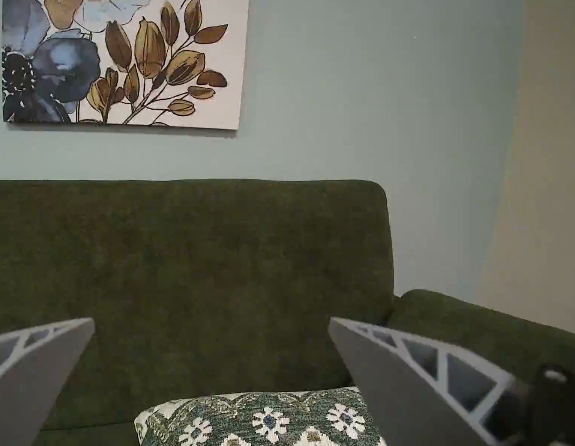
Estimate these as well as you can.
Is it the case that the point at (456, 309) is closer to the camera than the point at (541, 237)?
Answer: yes
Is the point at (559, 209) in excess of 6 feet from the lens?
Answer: no
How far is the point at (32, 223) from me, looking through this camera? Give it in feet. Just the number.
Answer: 1.8
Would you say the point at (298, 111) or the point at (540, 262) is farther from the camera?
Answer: point at (540, 262)
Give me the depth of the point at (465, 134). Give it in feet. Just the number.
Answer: 4.7
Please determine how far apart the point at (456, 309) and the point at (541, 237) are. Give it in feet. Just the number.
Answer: 3.5
